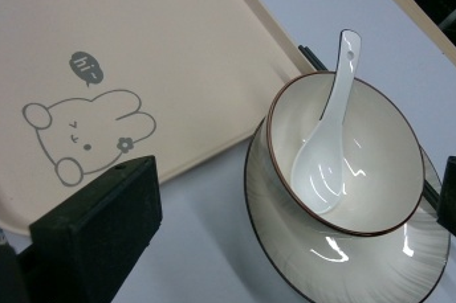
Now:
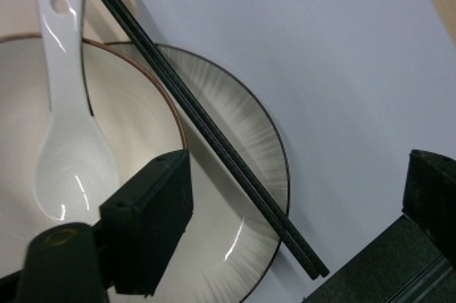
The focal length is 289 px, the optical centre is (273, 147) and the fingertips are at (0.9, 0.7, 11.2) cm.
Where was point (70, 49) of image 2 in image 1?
[347, 82]
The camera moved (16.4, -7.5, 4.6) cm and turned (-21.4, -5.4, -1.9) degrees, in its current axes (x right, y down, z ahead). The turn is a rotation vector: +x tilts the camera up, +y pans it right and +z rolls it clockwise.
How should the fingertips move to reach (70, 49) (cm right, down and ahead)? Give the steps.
In image 1: (347, 82)
Lens distortion: small
With the camera's turn undone = (347, 82) rotated by (21.4, 5.4, 1.9) degrees = (398, -50)
Disparity in x = 398 - 70 = 328 px
Pixels from centre = 398 - 273 = 125 px
Depth = (focal length × move right - pixels from centre × move ahead) / disparity = (289 × 16.4 - 125 × 4.6) / 328 = (4739.6 - 575) / 328 = 4164.6 / 328 = 12.7 cm
Right of the camera = (x - centre x) × depth / focal length = (70 - 273) × 12.7 / 289 = -8.9 cm
Down from the camera = (y - centre y) × depth / focal length = (49 - 147) × 12.7 / 289 = -4.3 cm
From the fingertips = (right, down, depth) - fingertips = (-8.9, -4.3, 12.7) - (0.9, 0.7, 11.2) = (-9.8, -5.0, 1.5) cm
Between the fingers? no
